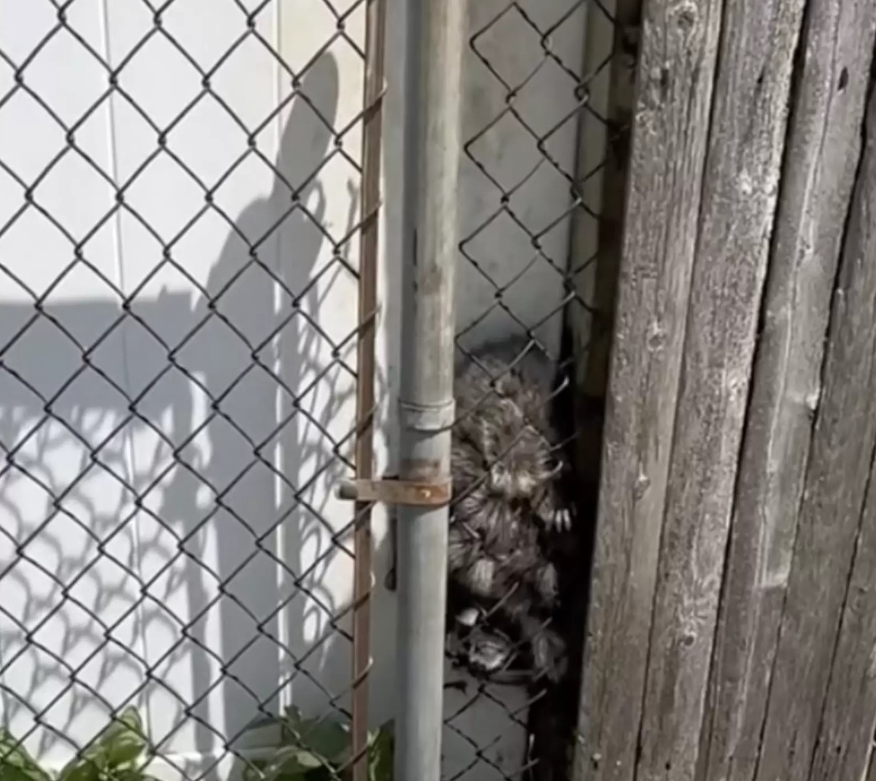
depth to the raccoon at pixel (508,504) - 165.1 cm.
